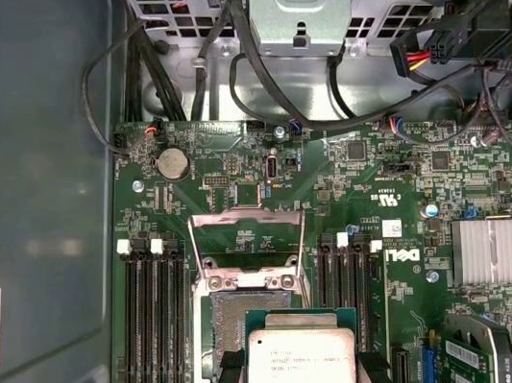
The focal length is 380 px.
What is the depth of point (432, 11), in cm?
24.1
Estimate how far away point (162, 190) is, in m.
0.252
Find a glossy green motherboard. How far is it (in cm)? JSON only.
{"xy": [403, 175], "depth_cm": 25.9}
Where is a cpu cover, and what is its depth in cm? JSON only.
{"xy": [248, 263], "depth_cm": 25.0}
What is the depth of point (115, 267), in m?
0.246
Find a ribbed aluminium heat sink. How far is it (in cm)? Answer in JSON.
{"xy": [490, 252], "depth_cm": 24.5}
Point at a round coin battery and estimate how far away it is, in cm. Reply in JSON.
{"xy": [171, 161], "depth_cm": 24.9}
